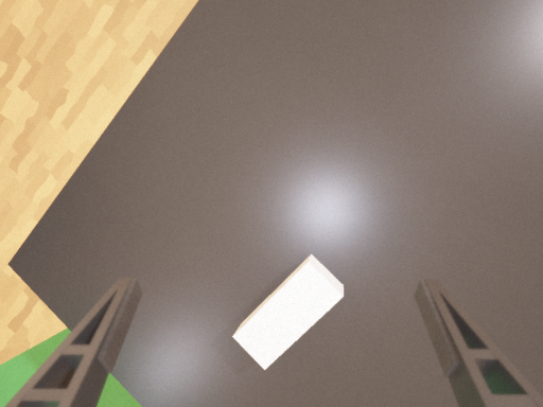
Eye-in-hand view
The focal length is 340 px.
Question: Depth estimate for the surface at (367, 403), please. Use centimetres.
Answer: roughly 29.8 cm

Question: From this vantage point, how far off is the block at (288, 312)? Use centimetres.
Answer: roughly 27.6 cm

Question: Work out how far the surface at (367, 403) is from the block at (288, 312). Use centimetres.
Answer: roughly 11.5 cm

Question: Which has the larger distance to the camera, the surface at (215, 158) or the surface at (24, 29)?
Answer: the surface at (24, 29)

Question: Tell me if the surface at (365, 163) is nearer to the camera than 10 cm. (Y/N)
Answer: N

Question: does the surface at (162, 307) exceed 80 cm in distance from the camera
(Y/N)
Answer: N

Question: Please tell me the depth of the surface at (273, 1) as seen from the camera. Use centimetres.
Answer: roughly 28.9 cm

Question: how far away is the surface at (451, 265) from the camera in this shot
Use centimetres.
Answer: roughly 27.6 cm

